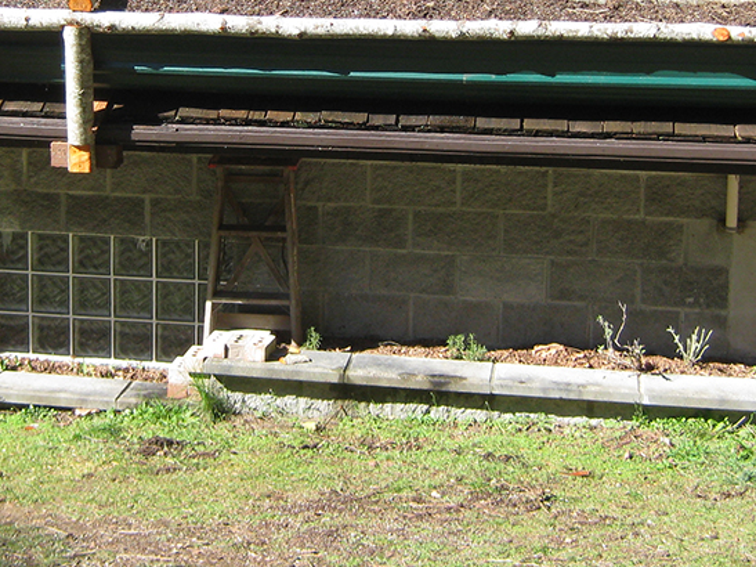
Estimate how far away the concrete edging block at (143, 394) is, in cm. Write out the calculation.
Edges: (115, 402), (166, 389)
Actual span: about 30.0 cm
Span in the image = sqrt((166 - 115)^2 + (402 - 389)^2) = 53 px
Focal length: about 1330 px
Depth = focal length * actual span / span in the image = 1330 * 30.0 / 53 = 752.8 cm
